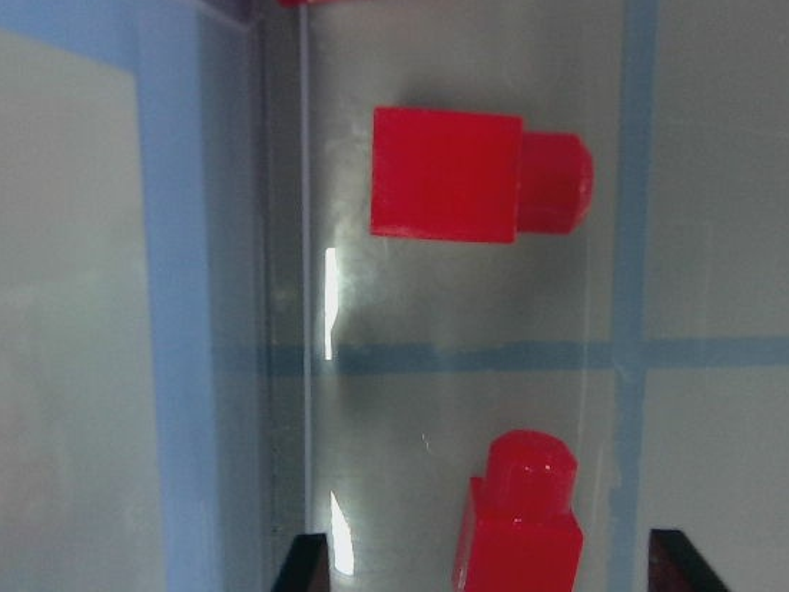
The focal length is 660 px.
pointing at the red block near (x=517, y=561): required horizontal and vertical move Shift 0.012 meters to the right and 0.018 meters down.
What is the forward (approach-axis) distance from the jaw tips to the red block near (x=517, y=561)? 0.034 meters or so.
